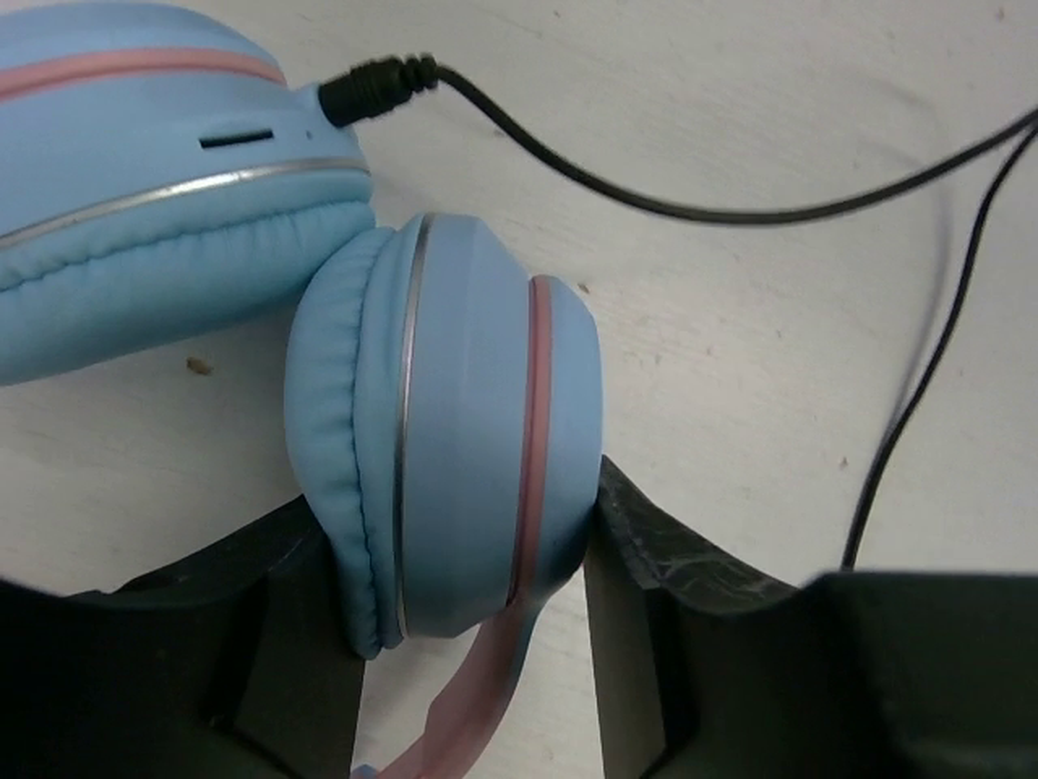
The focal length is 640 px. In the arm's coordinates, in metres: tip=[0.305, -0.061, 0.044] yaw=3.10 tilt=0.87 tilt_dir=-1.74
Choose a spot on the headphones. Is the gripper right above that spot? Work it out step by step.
Headphones: pixel (463, 438)
Spot straight below the gripper: (483, 467)
Gap right in the image ≈ -0.008 m
Gap up in the image ≈ 0.012 m
Image right, in the arm's axes = (cos(yaw), sin(yaw)) = (cos(3.10), sin(3.10)) = (-0.999, 0.042)
Image up, in the arm's axes = (-sin(yaw), cos(yaw)) = (-0.042, -0.999)
Move = gap right × image right + gap up × image up = -0.008 × (-0.999, 0.042) + 0.012 × (-0.042, -0.999) = (0.007, -0.012) m
Goal = tip + move = (0.305, -0.061) + (0.007, -0.012) = (0.312, -0.073) m
Distance to move = √(0.007² + (-0.012)²) = 0.014 m
Lined up (within 0.02 m)? 0.014 < 0.02, so yes
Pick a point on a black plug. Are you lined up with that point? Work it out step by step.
Black plug: pixel (373, 90)
Spot straight below the gripper: (483, 467)
Gap right in the image ≈ -0.023 m
Gap up in the image ≈ 0.070 m
Image right, in the arm's axes = (cos(yaw), sin(yaw)) = (cos(3.10), sin(3.10)) = (-0.999, 0.042)
Image up, in the arm's axes = (-sin(yaw), cos(yaw)) = (-0.042, -0.999)
Move = gap right × image right + gap up × image up = -0.023 × (-0.999, 0.042) + 0.070 × (-0.042, -0.999) = (0.020, -0.071) m
Goal = tip + move = (0.305, -0.061) + (0.020, -0.071) = (0.325, -0.132) m
Distance to move = √(0.020² + (-0.071)²) = 0.074 m
Lined up (within 0.02 m)? 0.074 ≥ 0.02, so no
